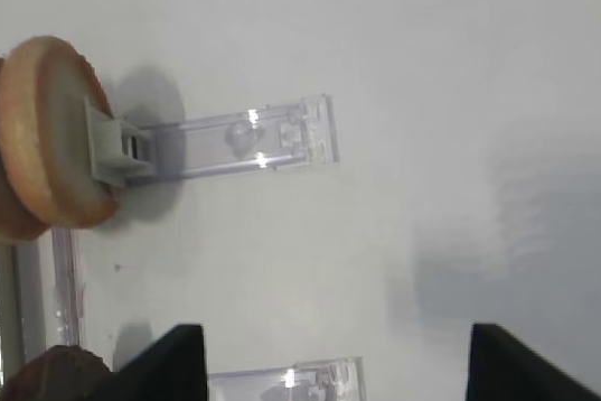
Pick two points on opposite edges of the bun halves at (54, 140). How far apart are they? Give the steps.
Physical size ≈ 8.7 cm
Edges: (47, 37), (61, 226)
Apparent size = sqrt((61 - 47)^2 + (226 - 37)^2) = 190 px
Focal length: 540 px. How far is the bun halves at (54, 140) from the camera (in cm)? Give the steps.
Depth = focal length * physical size / apparent size = 540 * 8.7 / 190 = 24.7 cm
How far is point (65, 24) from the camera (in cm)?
33.7
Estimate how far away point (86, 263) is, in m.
0.329
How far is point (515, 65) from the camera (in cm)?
29.1
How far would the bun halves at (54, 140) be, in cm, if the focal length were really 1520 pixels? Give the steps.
Depth = focal length * physical size / apparent size = 1520 * 8.7 / 190 = 69.6 cm
